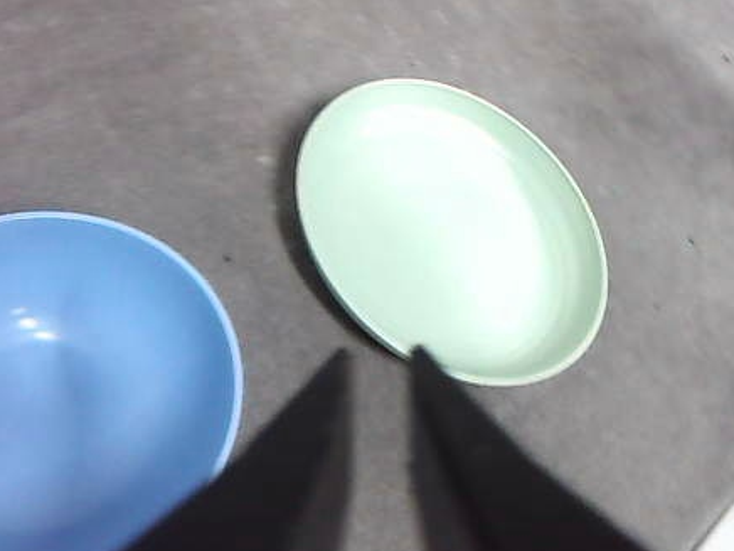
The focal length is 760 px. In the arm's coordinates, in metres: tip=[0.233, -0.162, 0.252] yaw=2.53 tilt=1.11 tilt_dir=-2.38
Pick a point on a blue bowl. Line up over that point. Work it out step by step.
Blue bowl: pixel (26, 398)
Where the gripper would land: below the picture
Error right in the picture ≈ -0.069 m
Error up in the picture ≈ 0.081 m
Picture right, in the arm's axes = (cos(yaw), sin(yaw)) = (cos(2.53), sin(2.53)) = (-0.819, 0.574)
Picture up, in the arm's axes = (-sin(yaw), cos(yaw)) = (-0.574, -0.819)
Move = error right * picture right + error up * picture up = -0.069 * (-0.819, 0.574) + 0.081 * (-0.574, -0.819) = (0.010, -0.106) m
Target = tip + move = (0.233, -0.162) + (0.010, -0.106) = (0.243, -0.268) m
Distance to move = sqrt(0.010^2 + (-0.106)^2) = 0.106 m
Lined up before the move (within 0.02 m)? 0.106 >= 0.02, so no
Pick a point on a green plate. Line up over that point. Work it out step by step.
Green plate: pixel (448, 228)
Where the gripper would land: below the picture
Error right in the picture ≈ 0.131 m
Error up in the picture ≈ 0.225 m
Picture right, in the arm's axes = (cos(yaw), sin(yaw)) = (cos(2.53), sin(2.53)) = (-0.819, 0.574)
Picture up, in the arm's axes = (-sin(yaw), cos(yaw)) = (-0.574, -0.819)
Move = error right * picture right + error up * picture up = 0.131 * (-0.819, 0.574) + 0.225 * (-0.574, -0.819) = (-0.236, -0.109) m
Target = tip + move = (0.233, -0.162) + (-0.236, -0.109) = (-0.003, -0.271) m
Distance to move = sqrt((-0.236)^2 + (-0.109)^2) = 0.260 m
Lined up before the move (within 0.02 m)? 0.260 >= 0.02, so no
